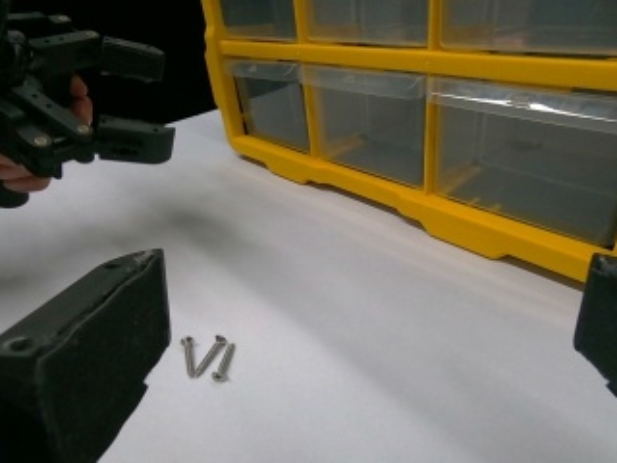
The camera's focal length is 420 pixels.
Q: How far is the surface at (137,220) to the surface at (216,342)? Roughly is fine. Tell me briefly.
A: Around 19 cm.
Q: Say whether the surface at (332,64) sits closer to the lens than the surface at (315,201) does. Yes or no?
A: Yes.
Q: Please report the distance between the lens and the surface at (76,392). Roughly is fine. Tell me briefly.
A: 6 cm from the camera.
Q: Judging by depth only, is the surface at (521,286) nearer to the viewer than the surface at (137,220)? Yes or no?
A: Yes.
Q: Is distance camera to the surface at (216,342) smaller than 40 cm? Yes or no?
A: Yes.
